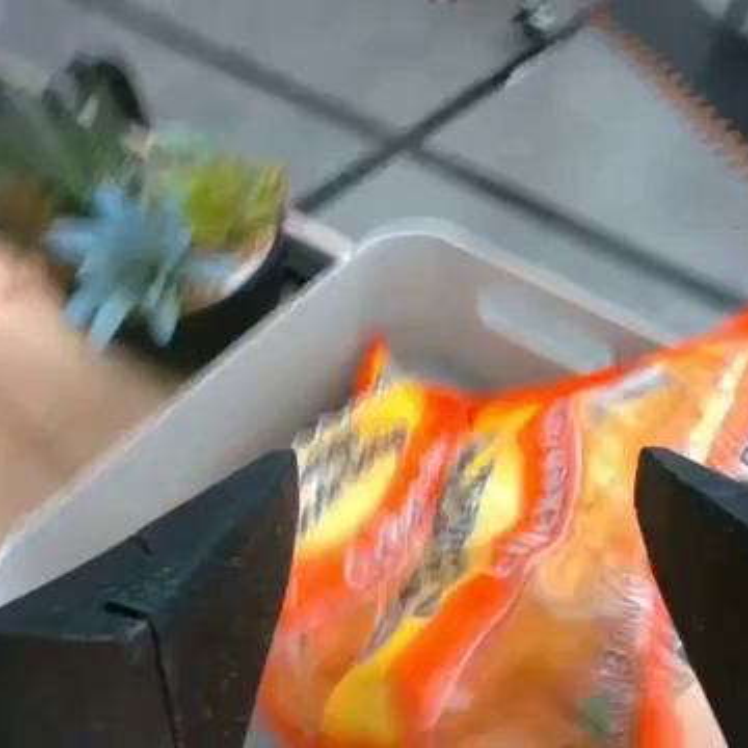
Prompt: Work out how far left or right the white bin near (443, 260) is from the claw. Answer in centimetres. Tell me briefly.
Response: 0.2 cm to the left, roughly.

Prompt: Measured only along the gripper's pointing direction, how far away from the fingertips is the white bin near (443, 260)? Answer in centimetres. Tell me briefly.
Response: Something like 16.0 cm.

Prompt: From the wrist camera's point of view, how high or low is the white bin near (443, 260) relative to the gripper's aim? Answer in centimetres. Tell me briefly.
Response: Looks like 0.4 cm up.

